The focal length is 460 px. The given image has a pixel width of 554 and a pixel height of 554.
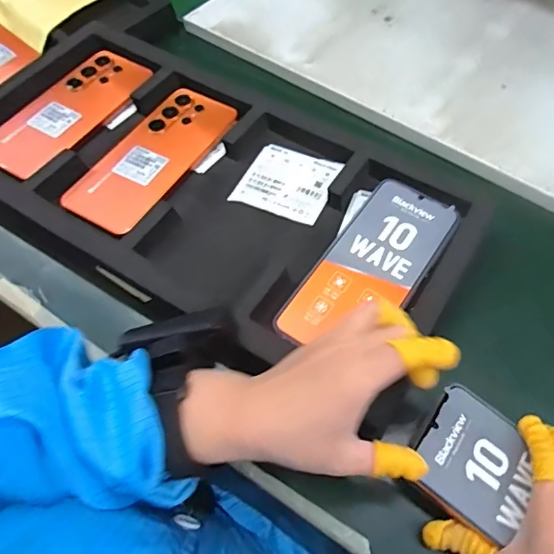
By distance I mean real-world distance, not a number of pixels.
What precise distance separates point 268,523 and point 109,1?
2.107ft

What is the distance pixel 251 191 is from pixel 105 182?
0.132m

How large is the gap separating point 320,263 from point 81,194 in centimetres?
22.9

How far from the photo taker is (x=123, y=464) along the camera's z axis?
262 millimetres

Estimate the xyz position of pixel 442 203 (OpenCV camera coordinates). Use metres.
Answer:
(0.145, -0.066, 0.382)

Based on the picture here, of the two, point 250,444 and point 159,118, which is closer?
point 250,444

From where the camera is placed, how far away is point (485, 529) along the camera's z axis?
28.4 centimetres

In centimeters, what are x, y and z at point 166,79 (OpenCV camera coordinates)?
(-10.8, -20.5, 49.6)

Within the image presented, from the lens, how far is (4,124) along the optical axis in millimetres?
498

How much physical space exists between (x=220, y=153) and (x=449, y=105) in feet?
0.837

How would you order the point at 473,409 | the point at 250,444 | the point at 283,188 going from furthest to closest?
the point at 283,188, the point at 473,409, the point at 250,444

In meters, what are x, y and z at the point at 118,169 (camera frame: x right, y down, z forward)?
(-0.140, -0.101, 0.455)

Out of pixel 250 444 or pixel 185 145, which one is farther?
pixel 185 145

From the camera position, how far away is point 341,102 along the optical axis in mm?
514

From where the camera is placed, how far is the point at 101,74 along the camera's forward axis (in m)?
0.526

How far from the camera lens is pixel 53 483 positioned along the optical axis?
10.81 inches

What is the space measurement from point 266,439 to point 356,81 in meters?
0.422

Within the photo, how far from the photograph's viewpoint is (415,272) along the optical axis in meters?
0.357

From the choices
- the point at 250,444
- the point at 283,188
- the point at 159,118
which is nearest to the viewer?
the point at 250,444

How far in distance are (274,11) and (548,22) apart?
357 mm

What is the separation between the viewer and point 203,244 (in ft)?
1.347

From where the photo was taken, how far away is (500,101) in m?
0.476

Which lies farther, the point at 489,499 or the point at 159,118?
the point at 159,118
